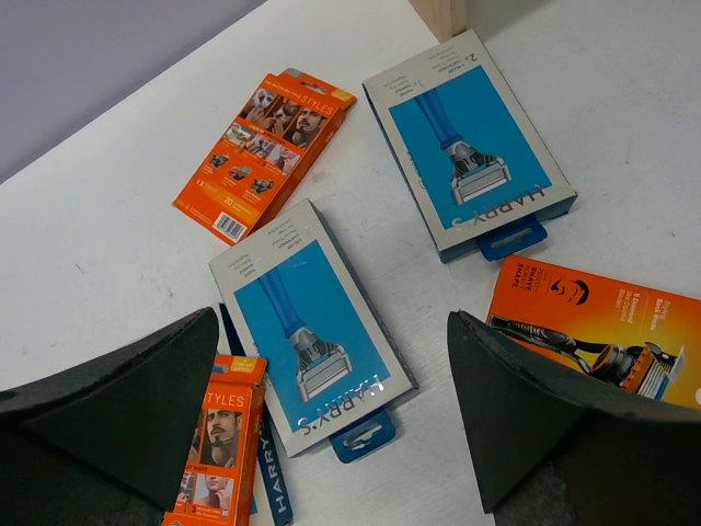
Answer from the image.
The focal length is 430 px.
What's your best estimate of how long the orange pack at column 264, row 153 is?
19.6 cm
